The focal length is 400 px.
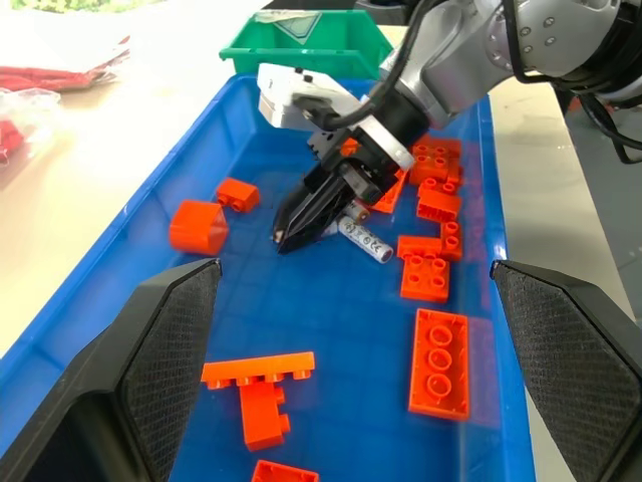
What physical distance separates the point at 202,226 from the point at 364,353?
136 mm

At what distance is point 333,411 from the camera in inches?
8.33

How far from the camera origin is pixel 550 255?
0.279 metres

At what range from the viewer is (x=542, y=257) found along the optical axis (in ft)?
0.910

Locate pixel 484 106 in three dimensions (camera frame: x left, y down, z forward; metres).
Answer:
(-0.128, -0.108, 0.308)

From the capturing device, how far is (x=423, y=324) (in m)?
0.232

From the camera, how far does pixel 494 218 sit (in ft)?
0.742

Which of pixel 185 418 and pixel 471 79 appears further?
pixel 471 79

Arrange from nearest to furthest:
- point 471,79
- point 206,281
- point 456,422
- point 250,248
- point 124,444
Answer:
1. point 124,444
2. point 206,281
3. point 456,422
4. point 471,79
5. point 250,248

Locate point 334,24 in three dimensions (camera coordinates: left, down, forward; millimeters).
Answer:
(-15, -249, 443)

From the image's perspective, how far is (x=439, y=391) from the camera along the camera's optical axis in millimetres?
205

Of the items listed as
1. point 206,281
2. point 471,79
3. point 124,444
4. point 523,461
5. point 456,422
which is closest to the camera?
point 124,444

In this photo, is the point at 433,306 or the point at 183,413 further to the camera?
the point at 433,306

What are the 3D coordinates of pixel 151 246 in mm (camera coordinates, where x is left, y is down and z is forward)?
(111, 1, 260)

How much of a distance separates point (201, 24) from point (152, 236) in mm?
512

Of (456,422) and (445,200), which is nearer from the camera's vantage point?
(456,422)

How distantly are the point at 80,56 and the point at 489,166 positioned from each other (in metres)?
0.507

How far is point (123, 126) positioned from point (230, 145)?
0.545ft

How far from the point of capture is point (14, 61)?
0.468 metres

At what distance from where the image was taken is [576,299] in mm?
71

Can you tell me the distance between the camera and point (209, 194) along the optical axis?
320mm

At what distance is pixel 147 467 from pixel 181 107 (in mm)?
453

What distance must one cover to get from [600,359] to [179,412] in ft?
0.240
